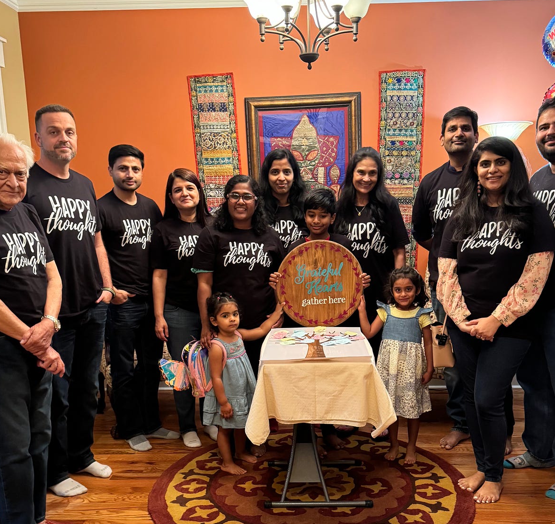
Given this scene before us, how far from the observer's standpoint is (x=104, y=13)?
13.8ft

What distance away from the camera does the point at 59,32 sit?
13.9ft

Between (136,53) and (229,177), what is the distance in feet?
4.11

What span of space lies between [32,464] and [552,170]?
2.69 m

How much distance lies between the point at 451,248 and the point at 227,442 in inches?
61.3

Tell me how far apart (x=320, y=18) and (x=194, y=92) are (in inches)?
64.5

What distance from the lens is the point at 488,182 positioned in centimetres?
216

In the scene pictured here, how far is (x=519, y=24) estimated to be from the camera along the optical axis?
4027mm

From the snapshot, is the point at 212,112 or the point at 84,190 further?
the point at 212,112

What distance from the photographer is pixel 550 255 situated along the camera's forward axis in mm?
2128

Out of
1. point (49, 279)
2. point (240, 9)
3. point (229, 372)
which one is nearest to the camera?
point (49, 279)

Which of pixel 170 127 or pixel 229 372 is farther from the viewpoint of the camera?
pixel 170 127

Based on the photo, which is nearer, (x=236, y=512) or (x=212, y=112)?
(x=236, y=512)

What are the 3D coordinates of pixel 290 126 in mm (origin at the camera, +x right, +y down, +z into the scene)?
(113, -1128, 4214)

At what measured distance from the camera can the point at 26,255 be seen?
80.1 inches

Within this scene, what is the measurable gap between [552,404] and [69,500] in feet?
8.25

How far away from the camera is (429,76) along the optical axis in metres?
4.10

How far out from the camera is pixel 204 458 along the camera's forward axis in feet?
9.49

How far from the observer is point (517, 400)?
359cm

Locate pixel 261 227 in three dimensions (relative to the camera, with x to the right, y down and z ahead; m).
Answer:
(-0.08, -0.18, 2.65)

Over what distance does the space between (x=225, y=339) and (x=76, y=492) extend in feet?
3.53

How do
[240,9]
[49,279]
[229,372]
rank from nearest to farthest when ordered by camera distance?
[49,279] < [229,372] < [240,9]

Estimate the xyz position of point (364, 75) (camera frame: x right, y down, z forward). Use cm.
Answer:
(72, -153, 414)
